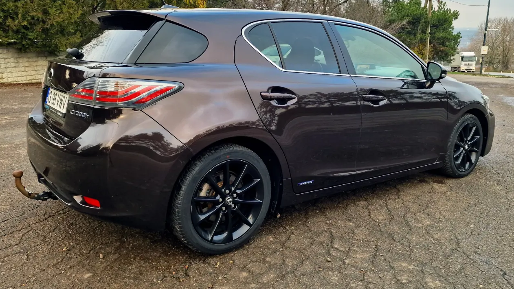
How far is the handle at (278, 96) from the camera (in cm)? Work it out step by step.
Opposite edges: (260, 95), (296, 98)
Physical span ~ 20.6 cm
Apparent span = sqrt((296 - 260)**2 + (98 - 95)**2) = 36 px
Focal length ~ 390 px
Distance from the camera = focal length * physical span / apparent span = 390 * 20.6 / 36 = 223.2 cm
